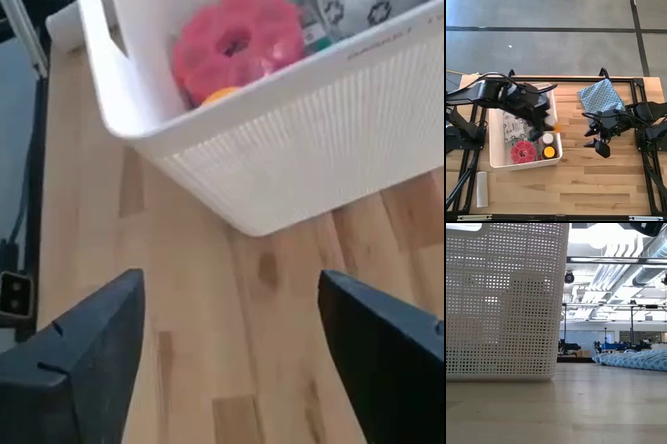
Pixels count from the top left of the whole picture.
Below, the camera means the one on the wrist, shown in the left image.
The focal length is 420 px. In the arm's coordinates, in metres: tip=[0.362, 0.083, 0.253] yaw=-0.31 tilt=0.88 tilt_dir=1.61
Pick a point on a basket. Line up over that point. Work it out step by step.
Basket: at (358, 99)
Spot straight below the gripper: (340, 371)
Offset right in the picture ~ 0.042 m
Offset up in the picture ~ 0.117 m
Picture right, in the arm's axes = (cos(yaw), sin(yaw)) = (cos(-0.31), sin(-0.31)) = (0.952, -0.305)
Picture up, in the arm's axes = (-sin(yaw), cos(yaw)) = (0.305, 0.952)
Move = offset right * picture right + offset up * picture up = 0.042 * (0.952, -0.305) + 0.117 * (0.305, 0.952) = (0.076, 0.099) m
Target = tip + move = (0.362, 0.083) + (0.076, 0.099) = (0.438, 0.182) m
Length of the move = sqrt(0.076**2 + 0.099**2) = 0.125 m
Lined up to begin with (within 0.02 m)? 0.125 >= 0.02, so no
